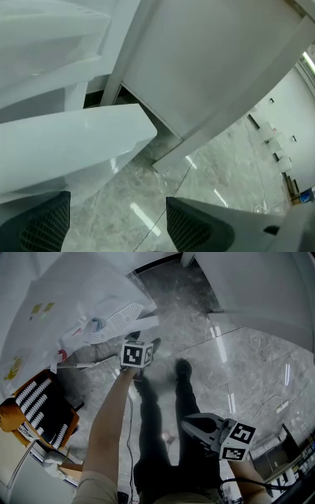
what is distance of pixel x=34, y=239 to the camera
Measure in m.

0.026 meters

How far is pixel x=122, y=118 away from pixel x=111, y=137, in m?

0.022 meters

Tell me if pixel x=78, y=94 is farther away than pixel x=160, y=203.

nope

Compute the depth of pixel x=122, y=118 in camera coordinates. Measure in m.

0.097 meters

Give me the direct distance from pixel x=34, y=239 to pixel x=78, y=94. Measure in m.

0.178 meters

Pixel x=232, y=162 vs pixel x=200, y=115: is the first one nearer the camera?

nope

